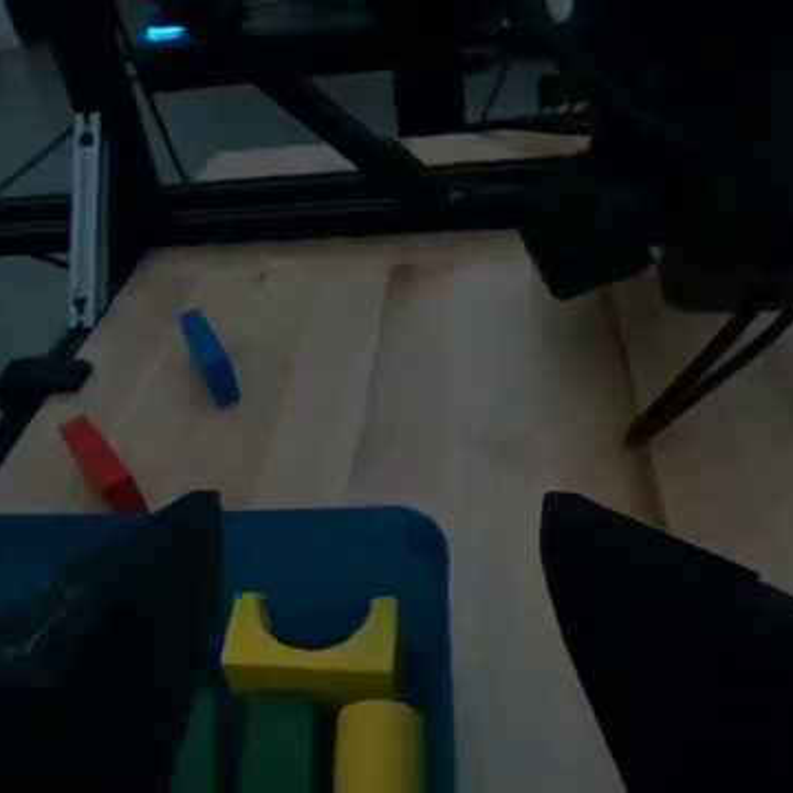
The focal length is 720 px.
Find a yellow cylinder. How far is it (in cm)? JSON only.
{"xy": [377, 752], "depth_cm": 21.3}
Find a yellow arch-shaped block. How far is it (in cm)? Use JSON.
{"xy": [309, 668], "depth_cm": 23.8}
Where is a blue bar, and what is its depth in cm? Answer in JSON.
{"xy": [208, 355], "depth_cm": 39.4}
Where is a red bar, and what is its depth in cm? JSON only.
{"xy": [98, 461], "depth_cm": 33.9}
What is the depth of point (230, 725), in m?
0.247
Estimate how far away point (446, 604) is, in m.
0.214
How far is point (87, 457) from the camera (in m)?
0.342
